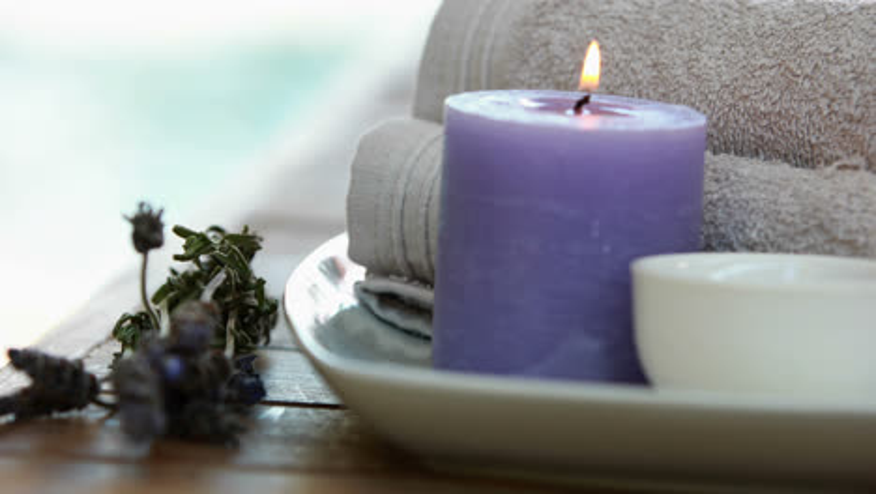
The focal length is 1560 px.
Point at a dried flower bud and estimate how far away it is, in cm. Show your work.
Location: (141, 395)
Opposite edges: (137, 352), (145, 440)
Size in pixels = sqrt((145 - 137)**2 + (440 - 352)**2) = 88 px
Physical size ~ 2.2 cm
Depth = focal length * physical size / size in pixels = 1560 * 2.2 / 88 = 39.0 cm
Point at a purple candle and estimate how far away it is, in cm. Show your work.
Location: (556, 227)
Opposite edges: (485, 369), (624, 100)
Size in pixels = sqrt((624 - 485)**2 + (369 - 100)**2) = 303 px
Physical size ~ 7.8 cm
Depth = focal length * physical size / size in pixels = 1560 * 7.8 / 303 = 40.2 cm
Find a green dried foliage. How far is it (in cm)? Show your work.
Location: (229, 294)
Opposite edges: (116, 324), (262, 279)
Size in pixels = sqrt((262 - 116)**2 + (324 - 279)**2) = 153 px
Physical size ~ 4.9 cm
Depth = focal length * physical size / size in pixels = 1560 * 4.9 / 153 = 50.0 cm
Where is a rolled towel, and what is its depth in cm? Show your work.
Location: (395, 199)
Opposite edges: (390, 274), (403, 120)
Size in pixels = sqrt((403 - 390)**2 + (274 - 120)**2) = 155 px
Physical size ~ 5.2 cm
Depth = focal length * physical size / size in pixels = 1560 * 5.2 / 155 = 52.3 cm
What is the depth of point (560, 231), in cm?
40.0
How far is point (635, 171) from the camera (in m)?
0.401
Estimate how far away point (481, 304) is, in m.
0.410
